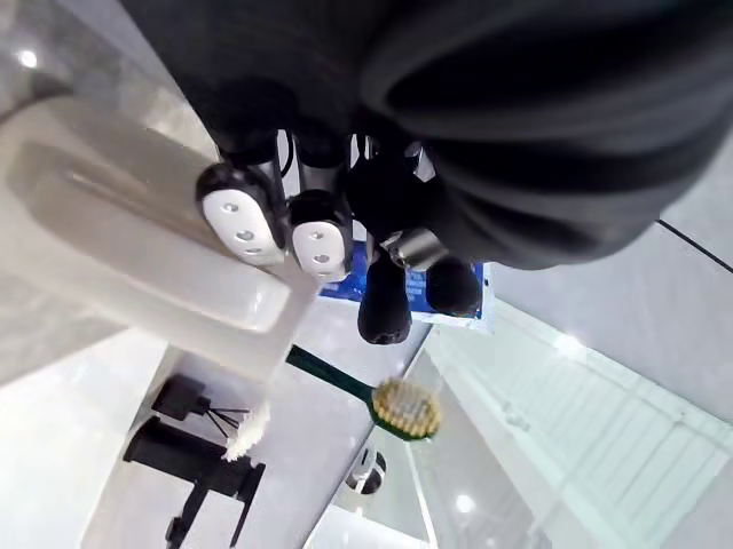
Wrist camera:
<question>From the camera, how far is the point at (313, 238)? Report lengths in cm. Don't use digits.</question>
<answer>Nine centimetres.</answer>
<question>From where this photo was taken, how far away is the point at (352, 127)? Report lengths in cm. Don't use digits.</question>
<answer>Eight centimetres.</answer>
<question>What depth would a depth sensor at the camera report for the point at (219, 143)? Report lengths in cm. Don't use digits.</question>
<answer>Eight centimetres.</answer>
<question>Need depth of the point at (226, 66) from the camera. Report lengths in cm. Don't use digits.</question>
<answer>Six centimetres.</answer>
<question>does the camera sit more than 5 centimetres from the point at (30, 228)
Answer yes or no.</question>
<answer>Yes.</answer>
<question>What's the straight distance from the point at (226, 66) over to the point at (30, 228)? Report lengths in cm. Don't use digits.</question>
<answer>Eight centimetres.</answer>
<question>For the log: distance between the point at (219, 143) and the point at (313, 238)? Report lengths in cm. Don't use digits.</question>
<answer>Three centimetres.</answer>
